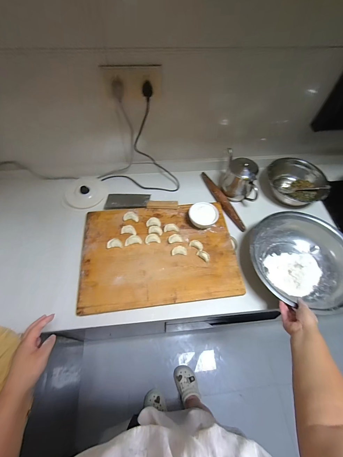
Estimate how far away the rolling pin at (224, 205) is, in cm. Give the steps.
Opposite edges: (201, 173), (245, 231)
Physical size ≈ 27.8 cm
Size in pixels = √((245 - 201)² + (231 - 173)²) = 73 px
Focal length ≈ 220 px
Distance = focal length × physical size / size in pixels = 220 × 27.8 / 73 = 83.8 cm
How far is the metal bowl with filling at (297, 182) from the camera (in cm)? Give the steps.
Opposite edges: (268, 182), (328, 182)
Physical size ≈ 23.9 cm
Size in pixels = 328 - 268 = 60 px
Distance = focal length × physical size / size in pixels = 220 × 23.9 / 60 = 87.6 cm
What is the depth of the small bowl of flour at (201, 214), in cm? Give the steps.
Opposite edges: (187, 215), (219, 215)
Physical size ≈ 10.8 cm
Size in pixels = 219 - 187 = 32 px
Distance = focal length × physical size / size in pixels = 220 × 10.8 / 32 = 74.2 cm
